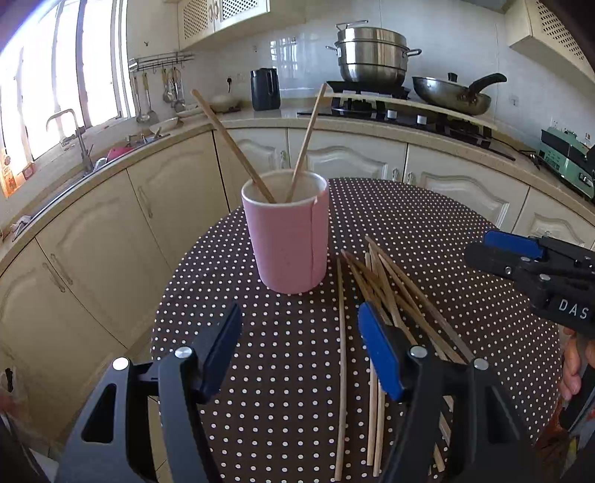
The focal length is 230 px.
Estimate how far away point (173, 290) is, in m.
0.25
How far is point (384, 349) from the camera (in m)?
0.08
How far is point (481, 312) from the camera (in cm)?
19.5
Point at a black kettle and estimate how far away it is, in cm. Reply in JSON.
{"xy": [265, 89], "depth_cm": 88.6}
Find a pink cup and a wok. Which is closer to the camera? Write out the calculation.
Pink cup: at (288, 238), depth ≈ 19.6 cm
Wok: at (454, 93), depth ≈ 45.9 cm
Depths: 19.6 < 45.9
Answer: pink cup
